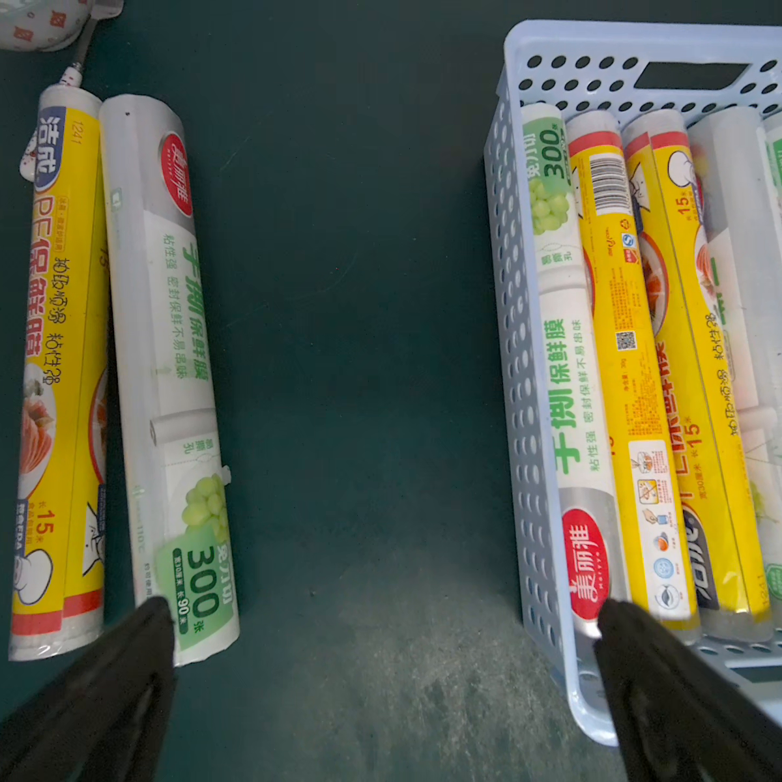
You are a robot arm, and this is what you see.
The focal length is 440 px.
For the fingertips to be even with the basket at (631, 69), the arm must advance 254 millimetres.
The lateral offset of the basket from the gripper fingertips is 145 millimetres to the right.
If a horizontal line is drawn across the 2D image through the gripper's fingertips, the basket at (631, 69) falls above it.
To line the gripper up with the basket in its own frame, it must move 125 millimetres up.
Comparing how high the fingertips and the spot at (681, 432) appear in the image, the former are lower.
